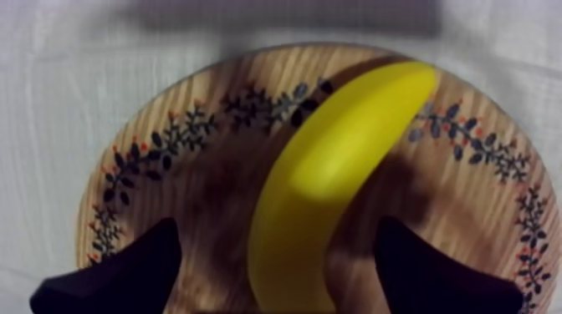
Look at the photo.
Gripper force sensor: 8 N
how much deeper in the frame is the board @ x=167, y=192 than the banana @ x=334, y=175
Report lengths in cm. around 4.2 cm
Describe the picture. A yellow banana lies on a round wood-grain plate with a dark leaf and red berry border, on a pale surface between two dark gripper fingers.
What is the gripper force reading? The gripper force reading is 8 N.
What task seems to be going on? The gripper seems to be picking up or placing a banana on a round wooden plate.
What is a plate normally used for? A plate is normally used for holding or serving food.
